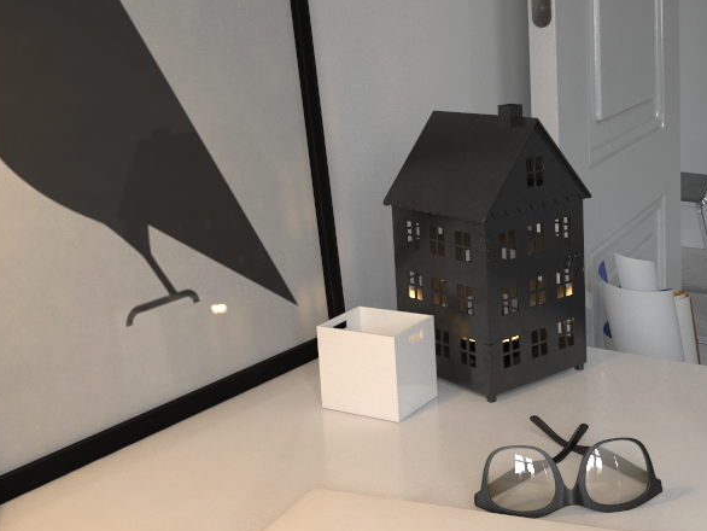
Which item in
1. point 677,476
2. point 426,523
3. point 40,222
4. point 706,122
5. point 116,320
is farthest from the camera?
point 706,122

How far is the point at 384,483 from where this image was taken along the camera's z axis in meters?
0.79

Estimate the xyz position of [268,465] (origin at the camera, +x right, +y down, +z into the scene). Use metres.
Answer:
(-0.06, 0.15, 0.83)

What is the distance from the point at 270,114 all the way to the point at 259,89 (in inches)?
1.0

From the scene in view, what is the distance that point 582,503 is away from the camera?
720 mm

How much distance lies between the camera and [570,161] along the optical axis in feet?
4.35

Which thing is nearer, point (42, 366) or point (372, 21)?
point (42, 366)

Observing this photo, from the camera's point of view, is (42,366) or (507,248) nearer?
(42,366)

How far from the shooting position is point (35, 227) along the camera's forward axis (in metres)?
0.81

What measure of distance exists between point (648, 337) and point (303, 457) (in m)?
0.64

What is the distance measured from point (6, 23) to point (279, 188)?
0.32 meters

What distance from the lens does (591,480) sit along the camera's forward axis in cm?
72

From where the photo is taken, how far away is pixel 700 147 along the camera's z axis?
14.6 ft

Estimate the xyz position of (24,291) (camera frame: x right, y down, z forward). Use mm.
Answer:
(-246, 19, 808)

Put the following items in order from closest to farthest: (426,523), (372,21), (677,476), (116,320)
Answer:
(426,523), (677,476), (116,320), (372,21)

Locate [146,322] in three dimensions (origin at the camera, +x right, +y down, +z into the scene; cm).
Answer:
(-17, 5, 90)

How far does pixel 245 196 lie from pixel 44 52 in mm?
244

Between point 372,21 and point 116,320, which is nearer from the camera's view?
point 116,320

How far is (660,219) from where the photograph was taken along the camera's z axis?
178 centimetres

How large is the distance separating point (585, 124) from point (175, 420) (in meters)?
0.71

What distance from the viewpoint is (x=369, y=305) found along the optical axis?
1.28m

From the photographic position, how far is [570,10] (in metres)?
1.30

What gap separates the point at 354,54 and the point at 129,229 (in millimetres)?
430
